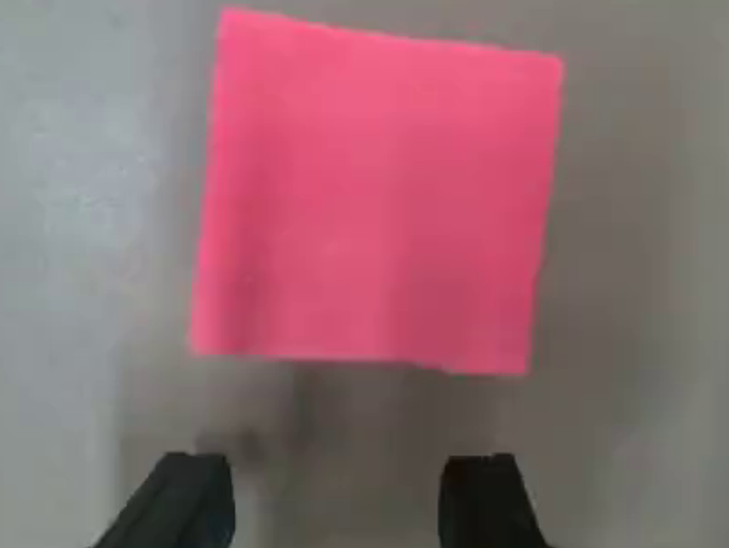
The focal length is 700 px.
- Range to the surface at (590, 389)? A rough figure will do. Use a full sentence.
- Measured from the camera, the surface at (590, 389) is 19cm away.
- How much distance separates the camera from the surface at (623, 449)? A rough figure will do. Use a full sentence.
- The surface at (623, 449) is at a depth of 20cm.
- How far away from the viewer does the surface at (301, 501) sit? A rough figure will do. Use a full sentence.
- Seen from the camera, the surface at (301, 501) lies at a depth of 19cm.
